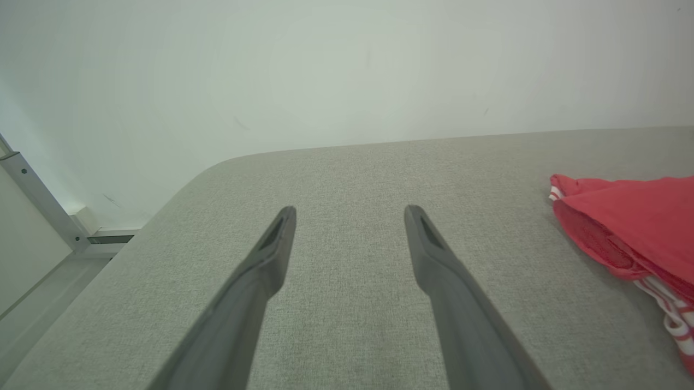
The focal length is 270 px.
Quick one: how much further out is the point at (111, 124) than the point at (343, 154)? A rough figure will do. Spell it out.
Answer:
Twenty centimetres
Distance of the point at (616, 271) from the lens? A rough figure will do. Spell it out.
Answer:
Nineteen centimetres
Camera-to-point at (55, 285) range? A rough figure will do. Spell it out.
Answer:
Sixty-seven centimetres
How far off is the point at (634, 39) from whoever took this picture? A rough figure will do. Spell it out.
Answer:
Fifty-five centimetres
